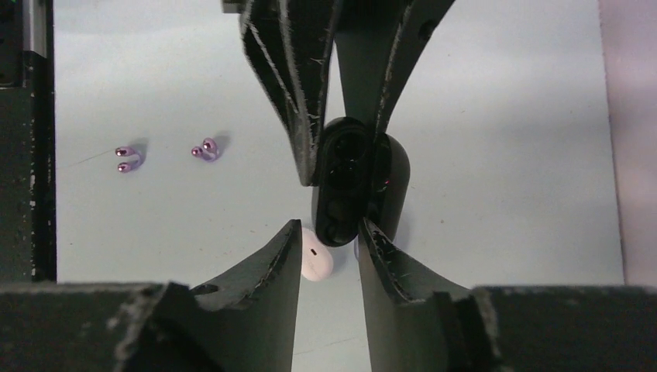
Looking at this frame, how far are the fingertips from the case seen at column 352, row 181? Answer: 0.9 inches from the fingertips.
